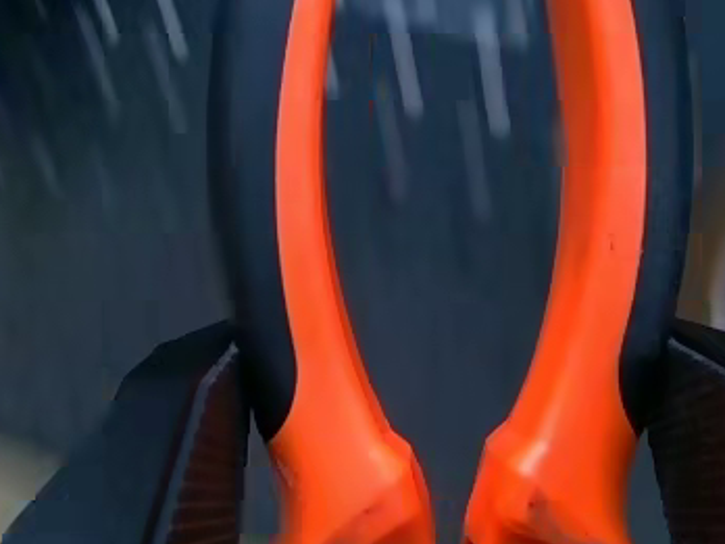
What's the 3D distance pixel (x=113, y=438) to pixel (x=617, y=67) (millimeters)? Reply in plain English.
Straight-line distance, pixel (x=113, y=438) to pixel (x=617, y=67): 60 millimeters.

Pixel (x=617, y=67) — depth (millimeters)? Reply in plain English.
In this image, the depth of pixel (x=617, y=67) is roughly 82 millimeters.

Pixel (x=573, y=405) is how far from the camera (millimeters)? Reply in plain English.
The z-distance from the camera to pixel (x=573, y=405) is 82 millimeters.

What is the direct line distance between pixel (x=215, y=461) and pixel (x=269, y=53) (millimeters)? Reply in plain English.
Pixel (x=215, y=461) and pixel (x=269, y=53) sit about 41 millimeters from each other.

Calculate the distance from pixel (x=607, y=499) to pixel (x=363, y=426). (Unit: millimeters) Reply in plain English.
The distance from pixel (x=607, y=499) to pixel (x=363, y=426) is 25 millimeters.

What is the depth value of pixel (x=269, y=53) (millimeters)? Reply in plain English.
Seen from the camera, pixel (x=269, y=53) lies at a depth of 83 millimeters.

